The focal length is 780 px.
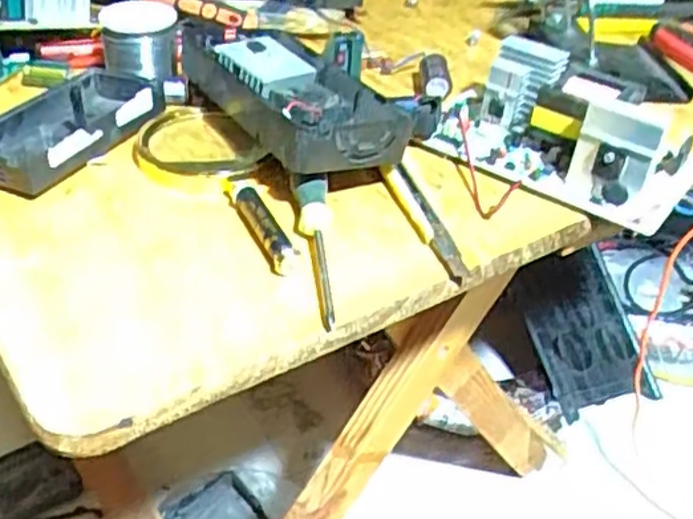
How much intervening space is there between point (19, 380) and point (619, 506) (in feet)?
2.632

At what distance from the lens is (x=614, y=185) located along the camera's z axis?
1.487 ft

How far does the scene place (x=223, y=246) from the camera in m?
0.412

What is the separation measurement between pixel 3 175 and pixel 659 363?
958 mm

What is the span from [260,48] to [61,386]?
0.911 ft

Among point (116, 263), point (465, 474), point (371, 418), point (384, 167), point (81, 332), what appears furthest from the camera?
point (465, 474)

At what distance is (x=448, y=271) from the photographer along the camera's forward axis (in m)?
0.407

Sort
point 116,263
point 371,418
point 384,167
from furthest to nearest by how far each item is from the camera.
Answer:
point 371,418 → point 384,167 → point 116,263

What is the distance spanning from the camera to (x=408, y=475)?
97.6cm

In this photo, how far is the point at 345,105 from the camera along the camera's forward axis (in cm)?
48.6

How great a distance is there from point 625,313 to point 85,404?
97.7 centimetres

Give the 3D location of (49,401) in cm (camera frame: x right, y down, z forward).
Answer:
(-12.6, 6.0, 32.3)

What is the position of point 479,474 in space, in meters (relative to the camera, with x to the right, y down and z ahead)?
(0.165, 0.267, 0.977)

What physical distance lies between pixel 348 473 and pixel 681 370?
0.665m

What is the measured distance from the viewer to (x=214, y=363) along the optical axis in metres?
0.342

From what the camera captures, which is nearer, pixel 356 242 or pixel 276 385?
pixel 356 242

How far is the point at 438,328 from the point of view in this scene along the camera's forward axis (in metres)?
0.614

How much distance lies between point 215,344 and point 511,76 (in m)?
0.275

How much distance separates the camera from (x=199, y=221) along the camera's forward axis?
1.420 ft

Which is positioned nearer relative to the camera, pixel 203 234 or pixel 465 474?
pixel 203 234

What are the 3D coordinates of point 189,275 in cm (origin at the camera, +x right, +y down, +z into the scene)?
(-8.1, 0.8, 39.3)

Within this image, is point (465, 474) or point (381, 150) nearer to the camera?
point (381, 150)

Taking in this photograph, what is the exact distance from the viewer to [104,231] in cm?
42.8
